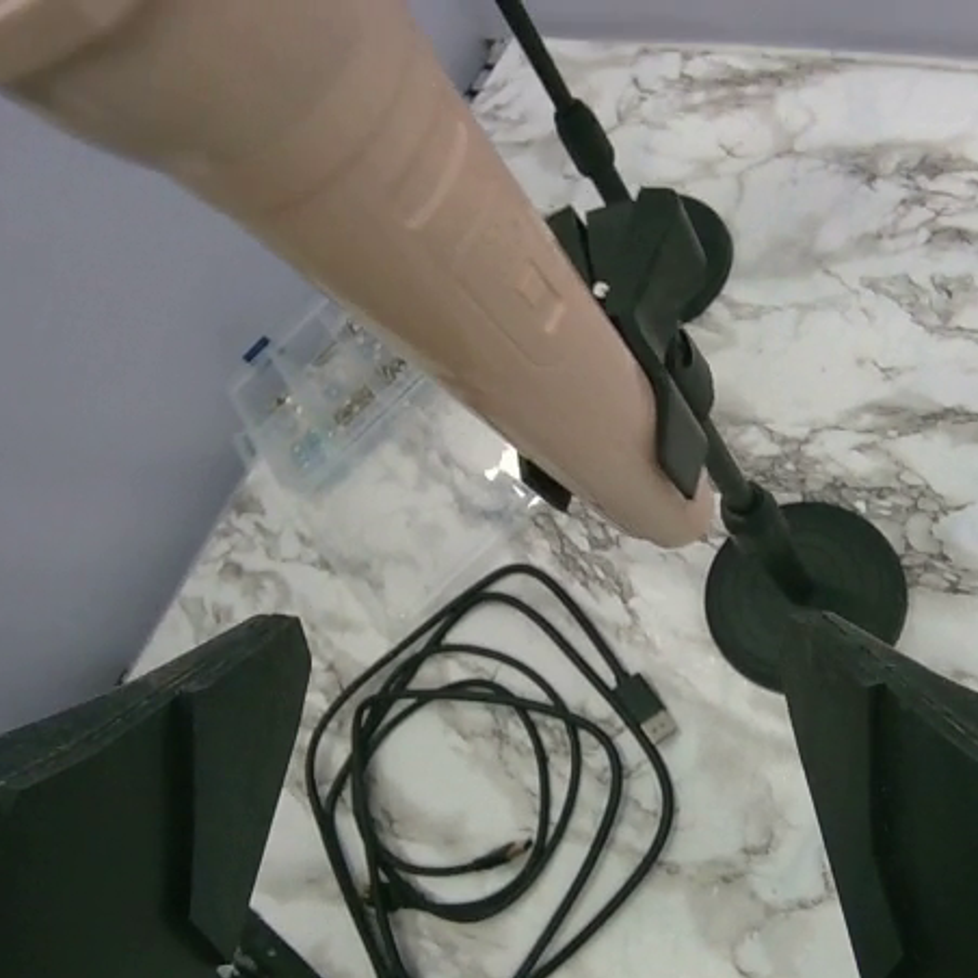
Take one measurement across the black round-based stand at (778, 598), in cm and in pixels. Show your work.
Real size: about 11.0 cm
Edge pixels: (709, 628), (895, 550)
Size in pixels = sqrt((895 - 709)^2 + (628 - 550)^2) = 202 px
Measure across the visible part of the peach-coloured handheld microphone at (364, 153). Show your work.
Real size: about 3.3 cm
Edge pixels: (293, 264), (432, 50)
Size in pixels = sqrt((432 - 293)^2 + (264 - 50)^2) = 255 px
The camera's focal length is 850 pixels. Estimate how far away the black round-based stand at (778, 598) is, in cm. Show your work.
Depth = focal length * real size / size in pixels = 850 * 11.0 / 202 = 46.3 cm
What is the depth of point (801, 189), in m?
0.574
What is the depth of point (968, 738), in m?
0.087
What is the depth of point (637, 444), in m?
0.189
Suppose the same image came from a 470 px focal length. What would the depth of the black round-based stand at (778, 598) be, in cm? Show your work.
Depth = focal length * real size / size in pixels = 470 * 11.0 / 202 = 25.6 cm
